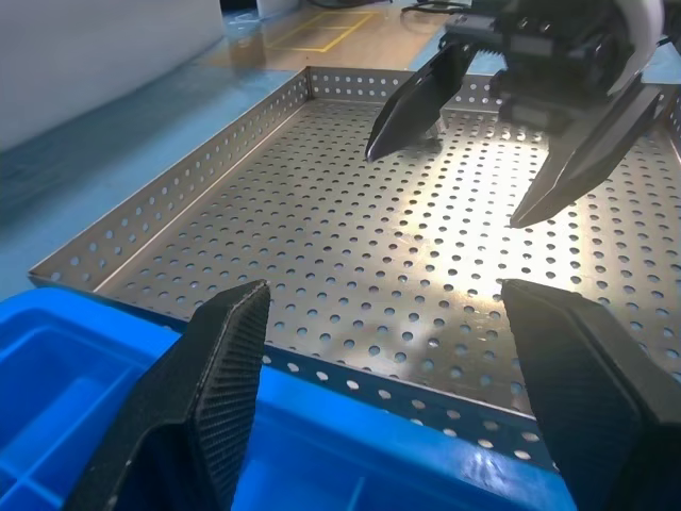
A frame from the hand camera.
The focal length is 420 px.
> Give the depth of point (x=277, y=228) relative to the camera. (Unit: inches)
roughly 12.8 in
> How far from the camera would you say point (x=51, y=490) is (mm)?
roughly 159 mm
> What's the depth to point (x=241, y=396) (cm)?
roughly 8.0 cm
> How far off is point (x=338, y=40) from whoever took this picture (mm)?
roughly 733 mm
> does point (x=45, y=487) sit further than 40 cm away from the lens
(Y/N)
N
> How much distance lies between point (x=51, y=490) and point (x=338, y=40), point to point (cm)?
roughly 75.8 cm
